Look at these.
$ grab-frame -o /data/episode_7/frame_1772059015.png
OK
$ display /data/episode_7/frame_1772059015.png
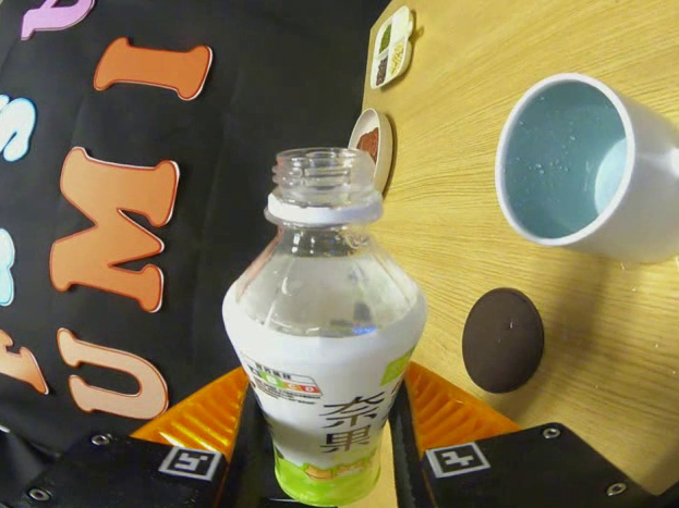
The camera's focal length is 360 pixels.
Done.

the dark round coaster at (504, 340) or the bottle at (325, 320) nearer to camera The bottle, I think.
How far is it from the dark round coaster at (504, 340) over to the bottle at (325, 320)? It's about 268 millimetres.
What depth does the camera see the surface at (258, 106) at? It's about 718 millimetres away.
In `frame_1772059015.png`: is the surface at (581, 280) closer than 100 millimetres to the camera No
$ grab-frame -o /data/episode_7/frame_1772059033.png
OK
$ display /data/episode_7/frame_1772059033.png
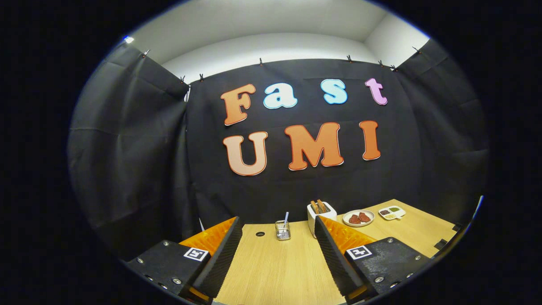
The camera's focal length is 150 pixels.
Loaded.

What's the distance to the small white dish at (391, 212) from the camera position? The camera is 586 millimetres from the small white dish at (391, 212).
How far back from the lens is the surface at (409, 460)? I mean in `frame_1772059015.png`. The depth is 83 millimetres.
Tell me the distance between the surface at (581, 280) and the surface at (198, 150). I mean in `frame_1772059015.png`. Best guess: 732 millimetres.
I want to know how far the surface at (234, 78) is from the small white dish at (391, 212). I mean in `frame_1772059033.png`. About 1559 millimetres, straight-line.
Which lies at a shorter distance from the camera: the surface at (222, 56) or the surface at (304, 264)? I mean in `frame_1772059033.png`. The closer one is the surface at (304, 264).
